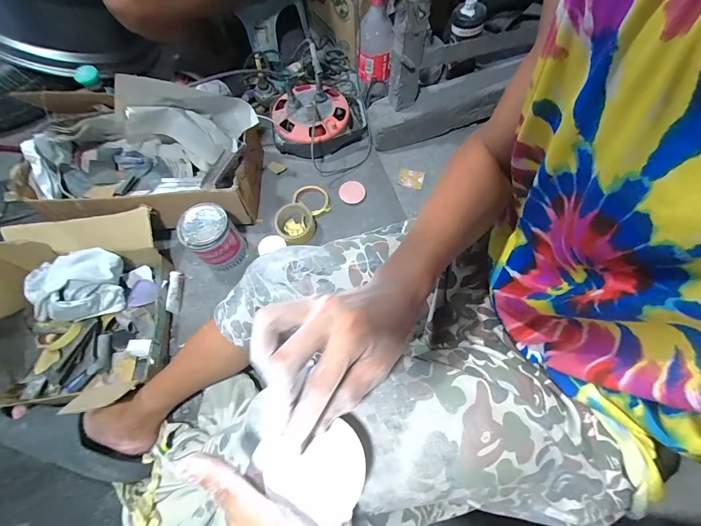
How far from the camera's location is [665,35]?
6.48 inches

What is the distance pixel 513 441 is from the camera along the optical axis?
291mm

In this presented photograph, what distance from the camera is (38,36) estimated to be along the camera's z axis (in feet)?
2.710

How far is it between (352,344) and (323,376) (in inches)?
1.14

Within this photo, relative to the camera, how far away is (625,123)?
0.196 metres

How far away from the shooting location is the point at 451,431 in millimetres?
277

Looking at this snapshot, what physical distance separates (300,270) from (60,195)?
671mm

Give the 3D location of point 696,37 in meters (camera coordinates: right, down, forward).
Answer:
(0.162, -0.106, 0.152)

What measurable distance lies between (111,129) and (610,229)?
0.976 metres

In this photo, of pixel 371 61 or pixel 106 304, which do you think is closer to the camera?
pixel 106 304

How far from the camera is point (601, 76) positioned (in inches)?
7.94

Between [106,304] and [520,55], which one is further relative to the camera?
[520,55]

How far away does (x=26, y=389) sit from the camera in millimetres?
632

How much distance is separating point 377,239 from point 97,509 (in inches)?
27.55

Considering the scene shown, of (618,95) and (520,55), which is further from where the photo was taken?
(520,55)

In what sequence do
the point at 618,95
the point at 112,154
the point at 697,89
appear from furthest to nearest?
the point at 112,154
the point at 618,95
the point at 697,89

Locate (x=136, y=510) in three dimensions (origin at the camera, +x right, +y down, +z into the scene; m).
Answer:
(-0.358, 0.413, 0.544)

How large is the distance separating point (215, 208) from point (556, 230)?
621 mm

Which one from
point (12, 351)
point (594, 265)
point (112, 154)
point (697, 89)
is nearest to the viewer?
point (697, 89)

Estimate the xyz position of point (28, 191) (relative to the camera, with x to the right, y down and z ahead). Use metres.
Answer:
(-0.694, -0.154, 0.700)

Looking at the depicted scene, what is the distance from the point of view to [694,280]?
0.590 feet

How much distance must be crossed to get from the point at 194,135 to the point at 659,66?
0.776m

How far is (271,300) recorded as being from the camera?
1.504 ft
